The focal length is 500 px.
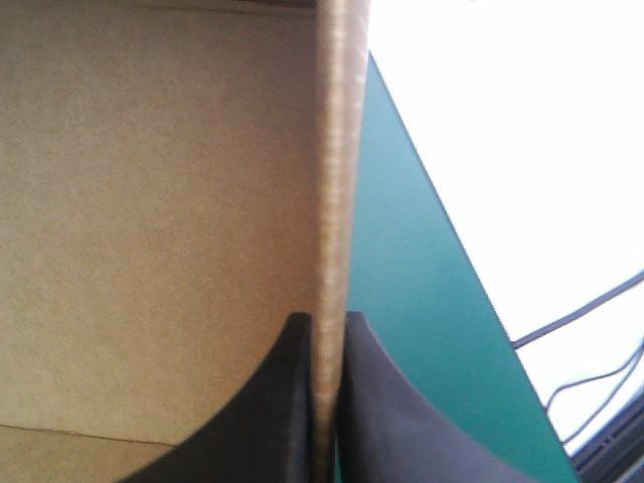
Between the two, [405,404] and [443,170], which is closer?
[405,404]

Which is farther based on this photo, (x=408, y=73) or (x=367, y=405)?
(x=408, y=73)

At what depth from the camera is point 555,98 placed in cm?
32.1

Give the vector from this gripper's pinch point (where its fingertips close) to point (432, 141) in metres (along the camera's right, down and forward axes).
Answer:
(0.068, -0.080, 0.190)

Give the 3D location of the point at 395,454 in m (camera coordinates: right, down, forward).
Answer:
(0.010, 0.031, 0.066)

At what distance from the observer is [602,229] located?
1.113 feet

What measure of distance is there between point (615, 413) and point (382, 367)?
0.363 meters

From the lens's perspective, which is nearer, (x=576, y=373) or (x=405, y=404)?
(x=405, y=404)

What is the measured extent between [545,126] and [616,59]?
63 millimetres

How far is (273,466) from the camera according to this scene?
0.202ft

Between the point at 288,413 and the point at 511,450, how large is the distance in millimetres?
280

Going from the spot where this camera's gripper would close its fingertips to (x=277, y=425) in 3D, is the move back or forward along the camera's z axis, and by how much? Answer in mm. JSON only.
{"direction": "back", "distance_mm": 49}

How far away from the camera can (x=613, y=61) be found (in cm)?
32.4

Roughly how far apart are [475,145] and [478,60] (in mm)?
52

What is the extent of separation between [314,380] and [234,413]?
0.018 m

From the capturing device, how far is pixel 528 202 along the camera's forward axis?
329 mm

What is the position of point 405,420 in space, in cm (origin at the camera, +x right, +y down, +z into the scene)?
(1.3, 3.0, 7.5)

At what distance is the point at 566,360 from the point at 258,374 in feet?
1.089

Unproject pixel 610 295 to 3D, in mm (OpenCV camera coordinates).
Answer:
(201, 54, 350)

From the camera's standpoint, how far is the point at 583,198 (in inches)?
13.14

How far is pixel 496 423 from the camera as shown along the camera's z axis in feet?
0.990

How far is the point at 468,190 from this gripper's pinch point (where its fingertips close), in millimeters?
225

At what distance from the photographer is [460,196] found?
32.1cm

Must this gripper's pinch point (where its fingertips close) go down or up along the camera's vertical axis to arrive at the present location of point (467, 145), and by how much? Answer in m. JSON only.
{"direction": "up", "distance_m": 0.078}

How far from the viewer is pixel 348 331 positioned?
0.106m
